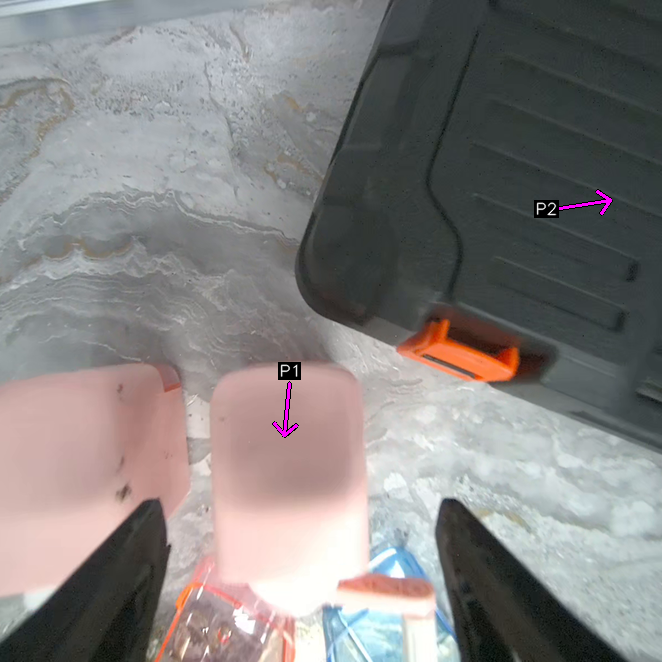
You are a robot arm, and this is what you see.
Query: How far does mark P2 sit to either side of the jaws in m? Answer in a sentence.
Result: Measured left/right from the fingertips, mark P2 sits 0.108 m right.
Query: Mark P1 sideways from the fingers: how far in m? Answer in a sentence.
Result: Measured left/right from the fingertips, mark P1 sits 0.006 m left.
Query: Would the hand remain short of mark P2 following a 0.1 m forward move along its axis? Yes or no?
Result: No.
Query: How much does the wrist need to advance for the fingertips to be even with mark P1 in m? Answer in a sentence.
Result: The approach-axis offset between the TCP and mark P1 is 0.030 m.
